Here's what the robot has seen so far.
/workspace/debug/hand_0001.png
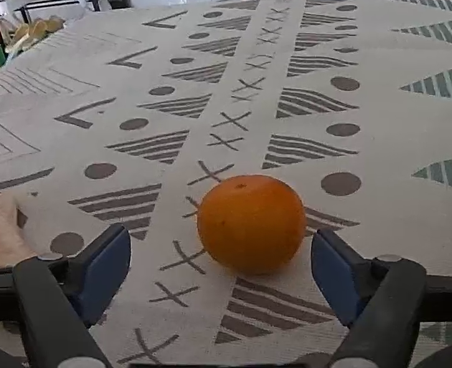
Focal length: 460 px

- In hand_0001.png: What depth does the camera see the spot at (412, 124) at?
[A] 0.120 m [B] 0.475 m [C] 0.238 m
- C
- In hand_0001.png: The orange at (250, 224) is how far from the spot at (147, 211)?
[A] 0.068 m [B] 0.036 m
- A
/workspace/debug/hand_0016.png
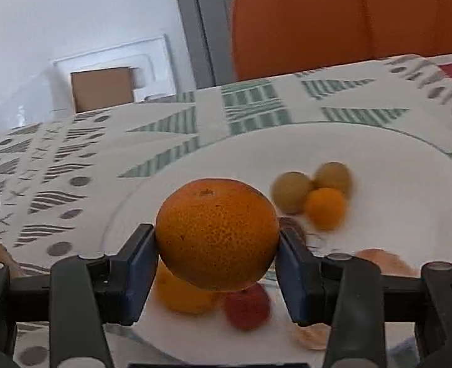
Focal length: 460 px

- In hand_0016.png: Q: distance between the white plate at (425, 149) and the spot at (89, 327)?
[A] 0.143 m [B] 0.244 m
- B
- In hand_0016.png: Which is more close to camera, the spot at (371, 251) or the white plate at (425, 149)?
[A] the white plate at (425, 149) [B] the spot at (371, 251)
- B
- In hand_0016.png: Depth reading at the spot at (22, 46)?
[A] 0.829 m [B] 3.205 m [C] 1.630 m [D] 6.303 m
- C
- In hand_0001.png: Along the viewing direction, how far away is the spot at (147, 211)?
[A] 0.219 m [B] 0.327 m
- A
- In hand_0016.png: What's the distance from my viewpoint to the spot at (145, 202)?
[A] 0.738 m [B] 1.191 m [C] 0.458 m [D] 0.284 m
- D
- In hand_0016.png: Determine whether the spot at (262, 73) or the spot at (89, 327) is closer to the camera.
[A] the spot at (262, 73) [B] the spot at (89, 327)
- B
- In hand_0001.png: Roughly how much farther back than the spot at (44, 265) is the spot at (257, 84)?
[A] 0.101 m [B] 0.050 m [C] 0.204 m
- C
